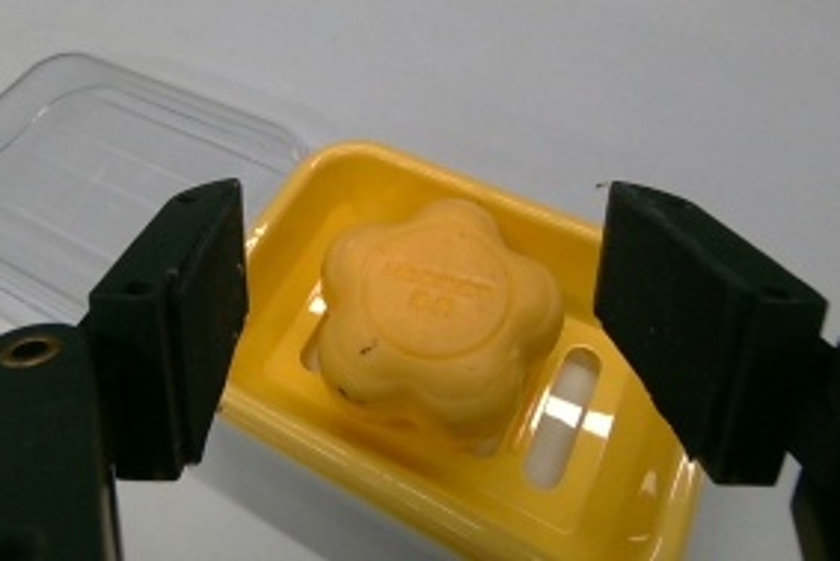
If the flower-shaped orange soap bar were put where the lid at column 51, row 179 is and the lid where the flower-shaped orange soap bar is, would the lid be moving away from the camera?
No.
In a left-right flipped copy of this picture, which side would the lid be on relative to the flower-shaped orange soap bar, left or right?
Right.
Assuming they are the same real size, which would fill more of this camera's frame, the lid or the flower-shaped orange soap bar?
The flower-shaped orange soap bar.
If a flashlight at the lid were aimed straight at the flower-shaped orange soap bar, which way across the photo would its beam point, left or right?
Right.
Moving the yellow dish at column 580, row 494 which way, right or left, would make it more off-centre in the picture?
Right.
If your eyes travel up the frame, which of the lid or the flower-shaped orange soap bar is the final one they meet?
The lid.
